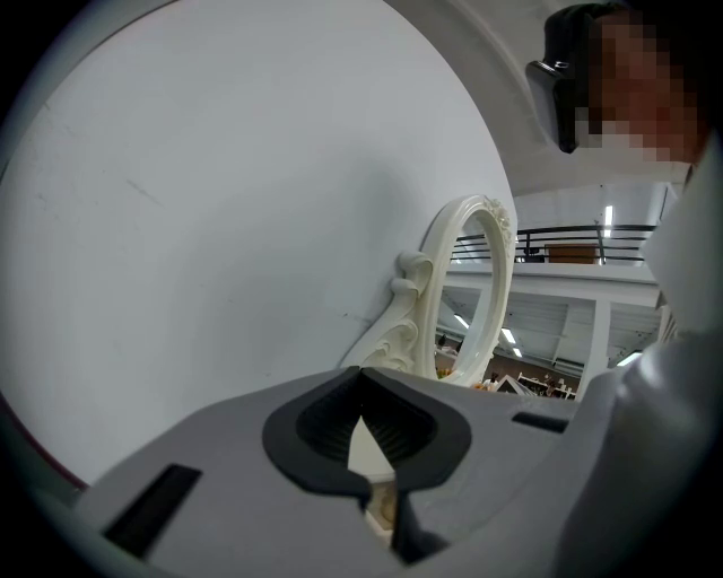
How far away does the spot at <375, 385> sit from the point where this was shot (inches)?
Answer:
about 3.6 in
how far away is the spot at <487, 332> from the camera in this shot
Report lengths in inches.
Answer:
about 23.3 in
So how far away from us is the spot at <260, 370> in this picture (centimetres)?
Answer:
about 23.0 cm
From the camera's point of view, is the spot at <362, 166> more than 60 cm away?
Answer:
no
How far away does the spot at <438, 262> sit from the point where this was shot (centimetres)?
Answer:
about 33.5 cm
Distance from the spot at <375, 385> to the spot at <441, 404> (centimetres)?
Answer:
about 4.0 cm
